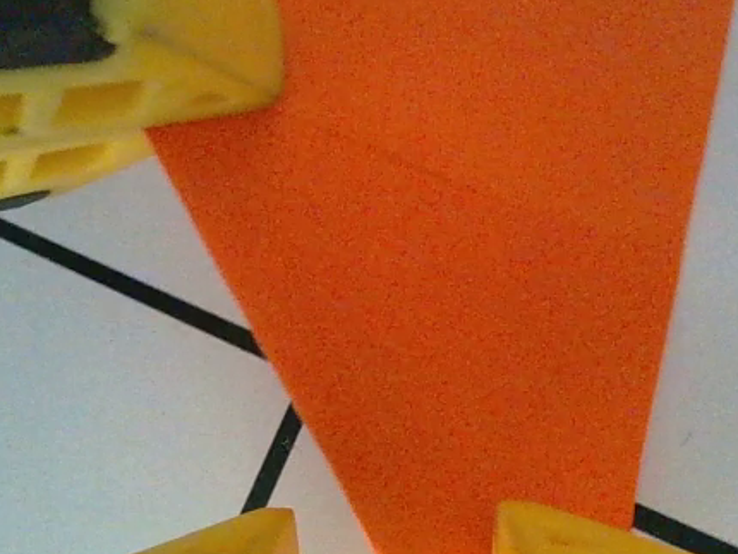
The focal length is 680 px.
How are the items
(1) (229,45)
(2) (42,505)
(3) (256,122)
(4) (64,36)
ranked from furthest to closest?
(2) (42,505) → (3) (256,122) → (1) (229,45) → (4) (64,36)

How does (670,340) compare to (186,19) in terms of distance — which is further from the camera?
(670,340)

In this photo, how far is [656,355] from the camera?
0.372 ft

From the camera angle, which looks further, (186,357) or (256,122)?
(186,357)

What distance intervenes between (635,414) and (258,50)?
0.269 ft

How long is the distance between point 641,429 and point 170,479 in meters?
0.08

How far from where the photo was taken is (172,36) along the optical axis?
0.212 feet

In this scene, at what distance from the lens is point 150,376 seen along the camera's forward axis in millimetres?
131

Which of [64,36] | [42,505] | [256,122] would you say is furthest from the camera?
[42,505]

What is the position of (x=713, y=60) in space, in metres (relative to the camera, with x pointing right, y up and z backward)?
(0.063, 0.039, -0.123)

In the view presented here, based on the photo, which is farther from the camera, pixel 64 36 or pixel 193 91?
pixel 193 91

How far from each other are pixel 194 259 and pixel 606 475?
85mm

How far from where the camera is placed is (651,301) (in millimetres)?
114

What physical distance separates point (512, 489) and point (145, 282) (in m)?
0.08

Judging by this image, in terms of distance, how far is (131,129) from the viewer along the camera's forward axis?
84 millimetres

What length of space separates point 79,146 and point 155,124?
11mm

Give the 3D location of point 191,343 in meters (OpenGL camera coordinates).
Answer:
(-0.034, -0.013, -0.130)

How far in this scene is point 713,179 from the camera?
0.390 feet

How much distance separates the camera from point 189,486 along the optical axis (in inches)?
4.89

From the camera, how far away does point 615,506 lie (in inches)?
4.30

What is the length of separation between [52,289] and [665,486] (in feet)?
0.40

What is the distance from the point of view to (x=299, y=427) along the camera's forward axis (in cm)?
12.3

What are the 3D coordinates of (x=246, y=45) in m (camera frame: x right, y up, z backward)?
(-0.015, 0.028, -0.083)
